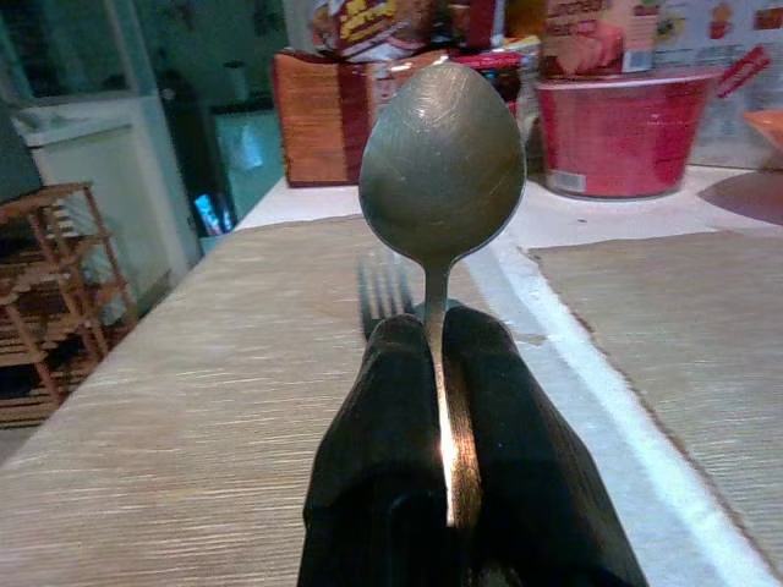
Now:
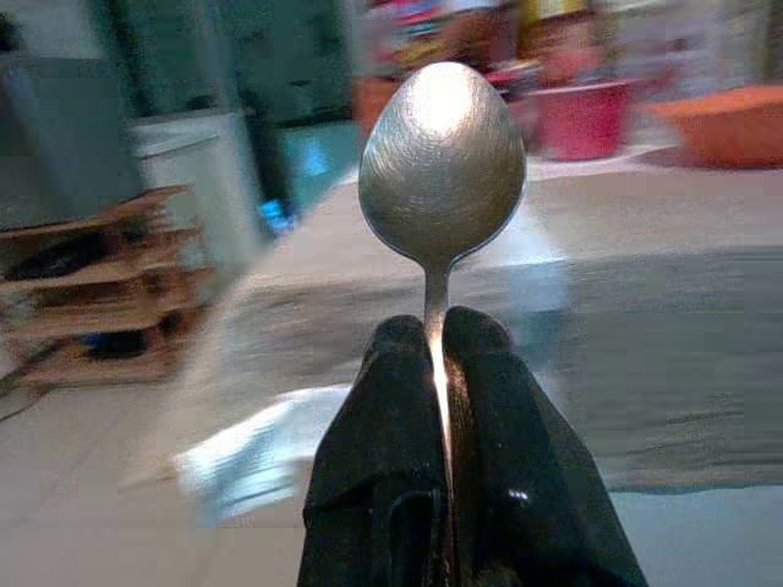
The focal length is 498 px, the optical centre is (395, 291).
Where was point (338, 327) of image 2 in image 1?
out of view
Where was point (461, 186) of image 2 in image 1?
moved
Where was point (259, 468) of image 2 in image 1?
out of view
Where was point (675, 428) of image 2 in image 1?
out of view
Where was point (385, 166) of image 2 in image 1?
moved
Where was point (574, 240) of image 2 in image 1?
out of view
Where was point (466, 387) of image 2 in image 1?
on the gripper
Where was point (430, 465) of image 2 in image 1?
on the gripper
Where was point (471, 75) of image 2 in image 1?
moved
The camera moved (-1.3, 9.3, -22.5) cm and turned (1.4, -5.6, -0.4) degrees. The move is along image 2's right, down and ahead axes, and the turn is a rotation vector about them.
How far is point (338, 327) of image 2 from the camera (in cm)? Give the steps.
Match in image 1: out of view, so can't triangulate
Estimated depth ≈ 33.0 cm
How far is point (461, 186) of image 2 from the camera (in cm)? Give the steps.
Match in image 1: it moved, so can't triangulate
Estimated depth ≈ 11.8 cm
